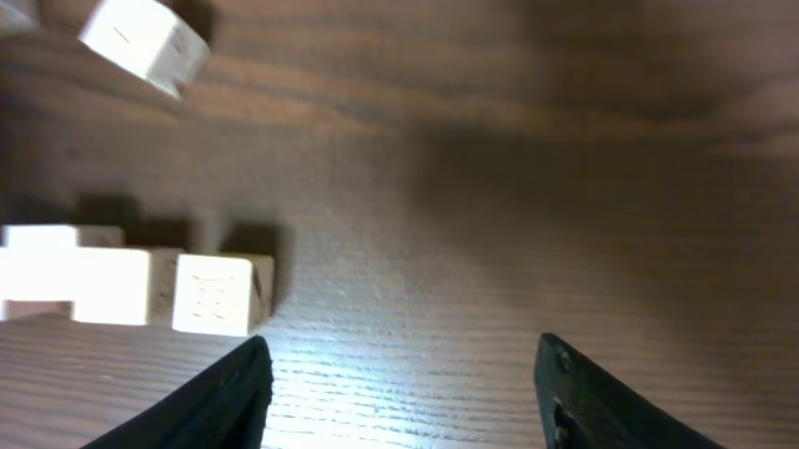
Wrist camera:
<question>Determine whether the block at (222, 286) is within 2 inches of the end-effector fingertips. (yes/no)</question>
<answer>No</answer>
